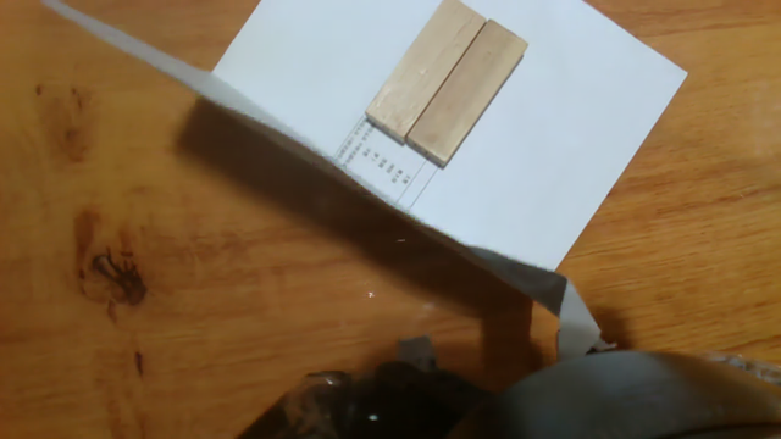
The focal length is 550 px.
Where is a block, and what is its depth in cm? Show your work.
Pixel: (446, 37)
Endpoints: (405, 55), (443, 81)
Apparent size = √((443 − 405)² + (81 − 55)²) = 46 px
Physical size ≈ 2.4 cm
Distance from the camera = focal length × physical size / apparent size = 550 × 2.4 / 46 = 28.7 cm
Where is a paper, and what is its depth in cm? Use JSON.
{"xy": [514, 196], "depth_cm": 29.3}
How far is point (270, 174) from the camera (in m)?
0.296
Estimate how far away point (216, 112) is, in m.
0.298
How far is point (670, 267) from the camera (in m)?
0.291
